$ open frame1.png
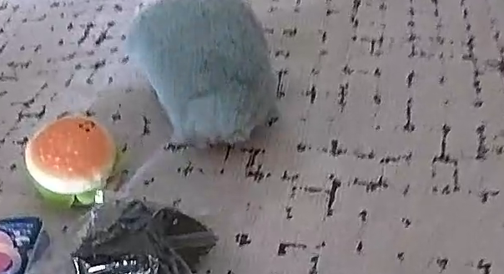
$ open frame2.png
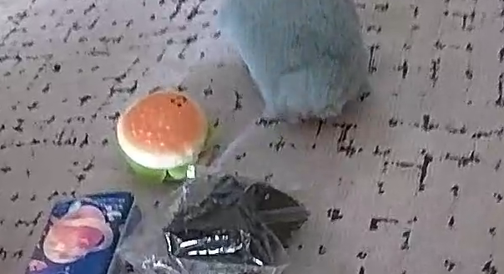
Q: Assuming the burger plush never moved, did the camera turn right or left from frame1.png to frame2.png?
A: left
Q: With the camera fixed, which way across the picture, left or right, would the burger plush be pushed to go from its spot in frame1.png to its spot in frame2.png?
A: right
